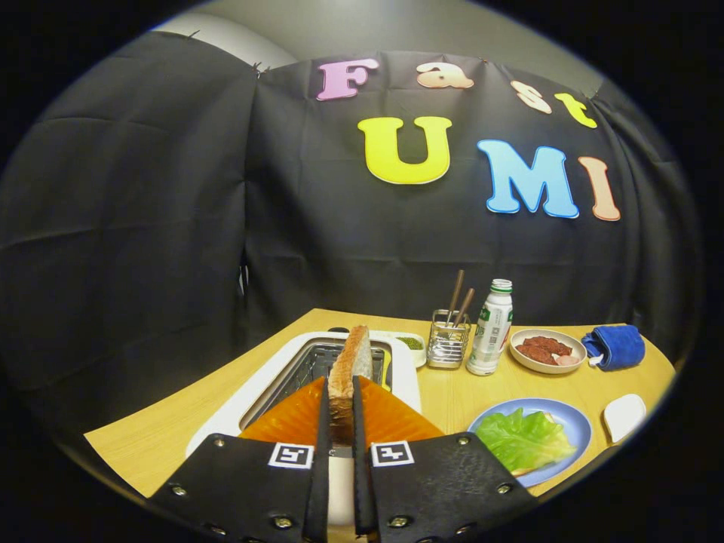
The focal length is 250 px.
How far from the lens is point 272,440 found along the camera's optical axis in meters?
0.067

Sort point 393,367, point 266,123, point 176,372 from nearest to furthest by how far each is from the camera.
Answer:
point 393,367 < point 176,372 < point 266,123

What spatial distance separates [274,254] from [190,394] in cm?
65.3

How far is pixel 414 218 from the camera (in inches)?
29.39

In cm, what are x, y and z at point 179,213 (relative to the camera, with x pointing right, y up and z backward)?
(-56.4, 21.8, -60.2)

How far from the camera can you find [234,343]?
831mm

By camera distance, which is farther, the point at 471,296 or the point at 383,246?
the point at 383,246

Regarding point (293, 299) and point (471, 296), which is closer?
point (471, 296)

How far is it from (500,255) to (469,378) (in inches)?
18.81

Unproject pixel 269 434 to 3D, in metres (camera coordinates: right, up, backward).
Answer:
(-0.035, -0.074, -0.072)

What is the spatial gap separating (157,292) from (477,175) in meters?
1.076

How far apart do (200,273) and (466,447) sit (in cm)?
86.0

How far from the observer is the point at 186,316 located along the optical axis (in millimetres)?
642

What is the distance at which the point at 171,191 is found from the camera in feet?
1.834

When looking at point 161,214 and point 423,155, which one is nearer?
point 161,214

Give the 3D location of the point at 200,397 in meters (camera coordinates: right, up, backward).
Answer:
(-0.253, -0.231, -0.280)

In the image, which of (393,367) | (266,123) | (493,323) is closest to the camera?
(393,367)

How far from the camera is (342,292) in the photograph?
81.3cm

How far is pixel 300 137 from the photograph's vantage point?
78.3 cm

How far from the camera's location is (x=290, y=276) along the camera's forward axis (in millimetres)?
851

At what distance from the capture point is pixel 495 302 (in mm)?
378

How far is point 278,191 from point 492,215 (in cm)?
73.3

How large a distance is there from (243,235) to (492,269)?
2.938 ft
